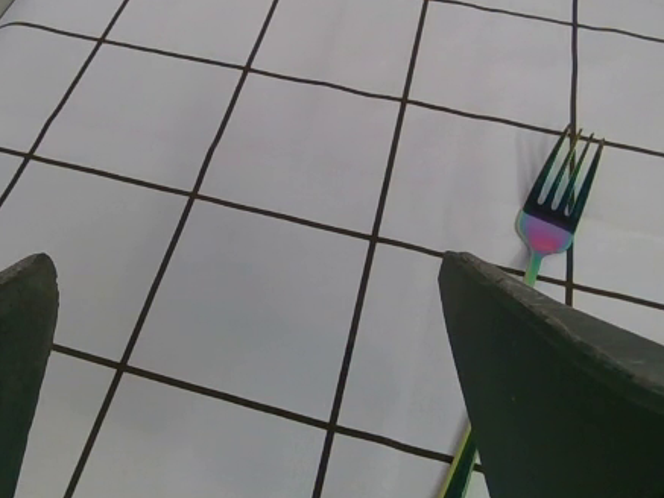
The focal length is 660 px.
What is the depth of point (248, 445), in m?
0.232
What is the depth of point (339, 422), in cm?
23.6
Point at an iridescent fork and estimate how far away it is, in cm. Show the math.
Position in the image: (558, 193)
Edge pixels: (527, 196), (579, 218)
Size in pixels = √((579 − 527)² + (218 − 196)²) = 56 px
Real size ≈ 2.3 cm
Depth = focal length × real size ÷ size in pixels = 660 × 2.3 ÷ 56 = 27.1 cm
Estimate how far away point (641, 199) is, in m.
0.291
